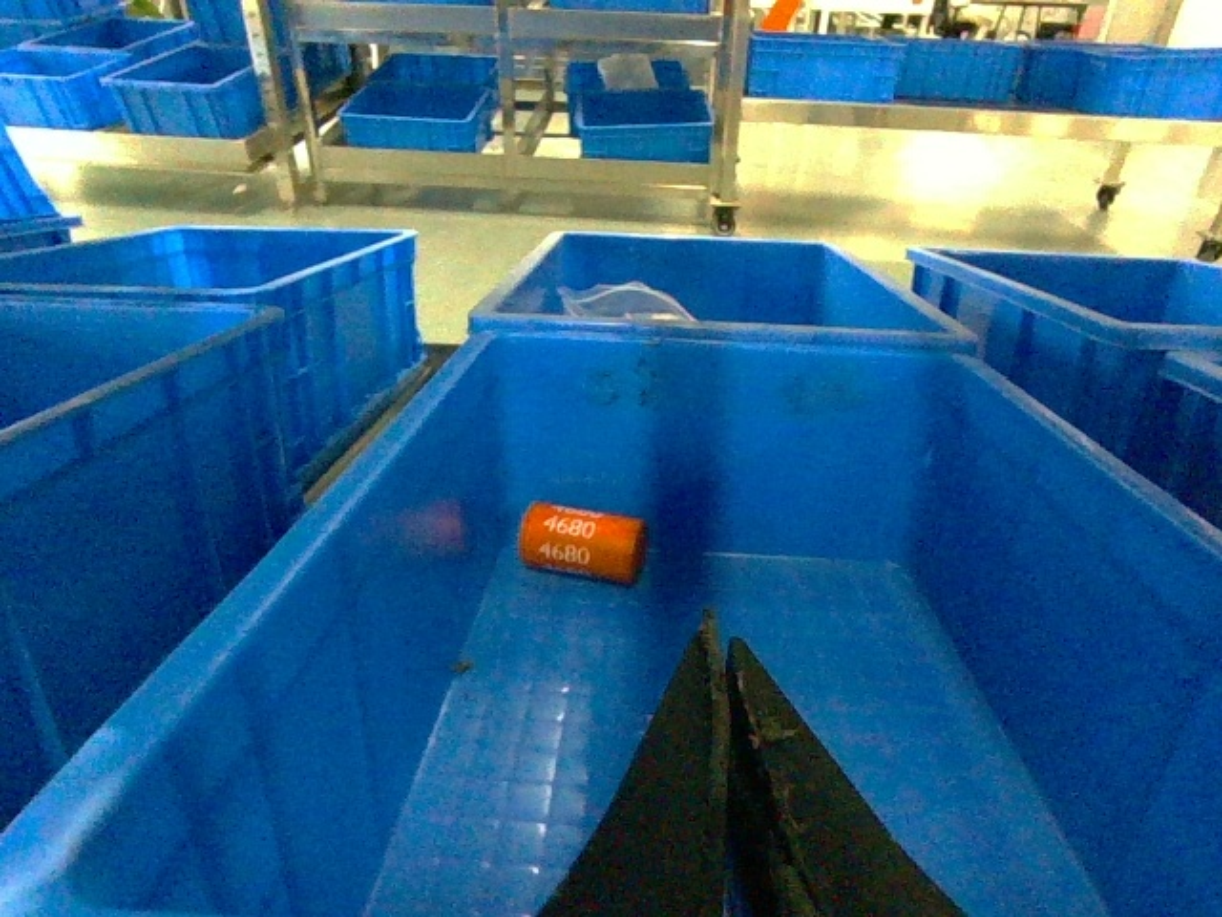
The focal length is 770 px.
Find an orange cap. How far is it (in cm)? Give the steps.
Pixel: (600, 545)
Edge pixels: (522, 531), (644, 554)
Span in the image = √((644 - 522)² + (554 - 531)²) = 124 px
Actual span ≈ 8.3 cm
Depth = focal length · actual span / span in the image = 770 · 8.3 / 124 = 51.5 cm
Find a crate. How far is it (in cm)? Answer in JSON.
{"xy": [142, 457], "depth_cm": 40.1}
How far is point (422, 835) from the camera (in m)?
0.338
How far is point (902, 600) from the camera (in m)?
0.517
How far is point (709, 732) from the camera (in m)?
0.076
